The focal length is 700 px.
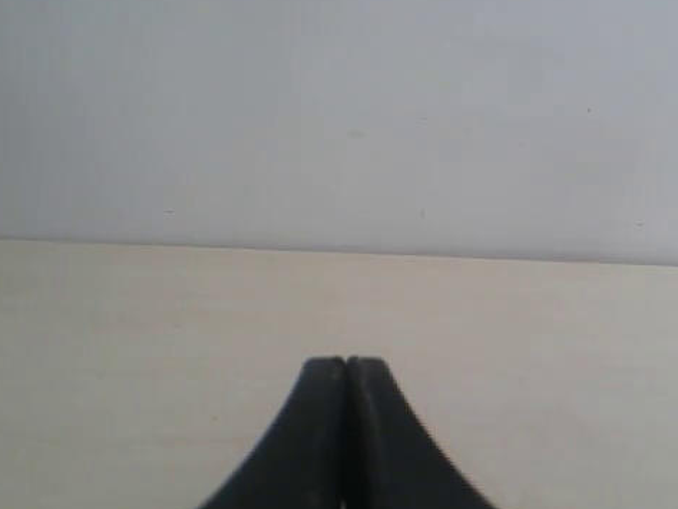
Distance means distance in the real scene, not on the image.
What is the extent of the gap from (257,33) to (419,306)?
11.09 inches

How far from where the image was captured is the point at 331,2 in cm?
61.2

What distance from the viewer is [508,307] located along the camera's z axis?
64.9 centimetres

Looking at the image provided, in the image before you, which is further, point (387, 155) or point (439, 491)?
point (387, 155)

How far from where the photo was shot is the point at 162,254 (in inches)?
26.79

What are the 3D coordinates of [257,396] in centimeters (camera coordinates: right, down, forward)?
(-5.6, 9.8, 49.4)

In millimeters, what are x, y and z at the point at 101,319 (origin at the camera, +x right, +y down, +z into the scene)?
(-188, 51, 564)

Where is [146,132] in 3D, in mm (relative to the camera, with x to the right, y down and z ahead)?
(-176, -112, 645)

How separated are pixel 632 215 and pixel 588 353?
0.792ft

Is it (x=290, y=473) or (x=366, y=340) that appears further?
(x=366, y=340)

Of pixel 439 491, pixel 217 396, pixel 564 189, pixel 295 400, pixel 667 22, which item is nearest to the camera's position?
pixel 439 491

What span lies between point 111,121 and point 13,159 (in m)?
0.095

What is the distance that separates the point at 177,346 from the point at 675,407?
372mm

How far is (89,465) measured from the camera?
16.53 inches

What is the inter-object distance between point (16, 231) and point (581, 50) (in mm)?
562

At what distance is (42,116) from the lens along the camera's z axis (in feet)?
2.051

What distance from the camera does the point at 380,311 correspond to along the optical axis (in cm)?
61.8

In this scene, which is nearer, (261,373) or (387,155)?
(261,373)

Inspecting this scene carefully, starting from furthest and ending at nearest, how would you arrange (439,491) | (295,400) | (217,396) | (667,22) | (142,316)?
1. (667,22)
2. (142,316)
3. (217,396)
4. (295,400)
5. (439,491)

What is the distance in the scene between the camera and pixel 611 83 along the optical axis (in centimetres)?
68.5

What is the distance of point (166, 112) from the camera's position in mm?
638

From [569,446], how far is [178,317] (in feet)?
1.018

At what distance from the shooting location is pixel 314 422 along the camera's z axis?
0.306ft
